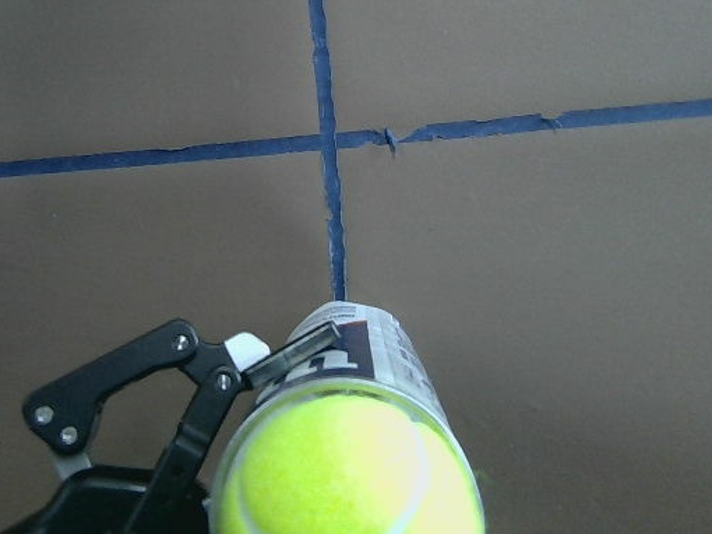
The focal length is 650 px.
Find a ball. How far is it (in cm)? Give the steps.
Position in the image: (335, 463)
Opposite edges: (232, 464), (464, 464)
Size in pixels = 464 - 232 = 232 px
True size ≈ 5.9 cm
Distance from the camera = focal length · true size / size in pixels = 650 · 5.9 / 232 = 16.5 cm
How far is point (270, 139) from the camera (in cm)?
40.0
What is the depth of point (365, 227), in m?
0.391
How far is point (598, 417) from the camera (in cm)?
37.1
